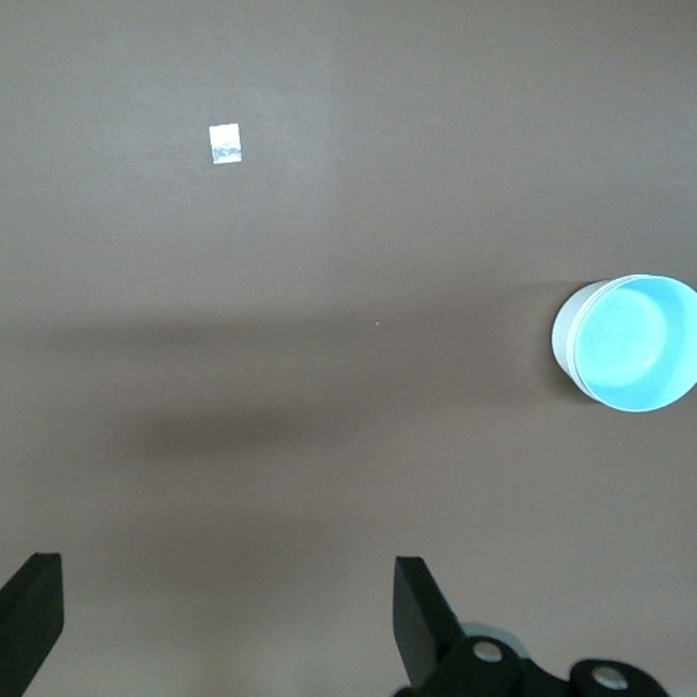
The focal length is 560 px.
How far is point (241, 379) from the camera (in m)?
0.52
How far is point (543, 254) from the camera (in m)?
0.52
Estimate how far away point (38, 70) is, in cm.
44.6
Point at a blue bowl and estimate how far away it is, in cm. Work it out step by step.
Pixel: (643, 341)
Edge pixels: (611, 407), (674, 281)
Size in pixels = √((674 - 611)² + (407 - 281)²) = 141 px
Physical size ≈ 12.2 cm
Distance from the camera = focal length × physical size / size in pixels = 560 × 12.2 / 141 = 48.5 cm
